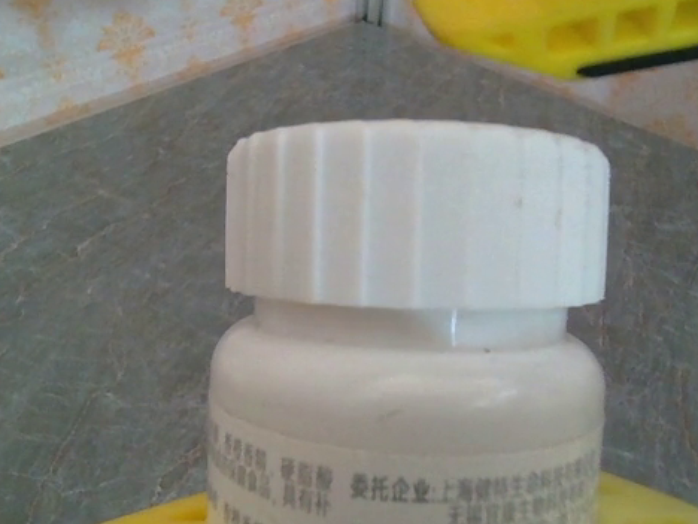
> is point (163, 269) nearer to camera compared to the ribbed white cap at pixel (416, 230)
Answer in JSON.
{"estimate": false}
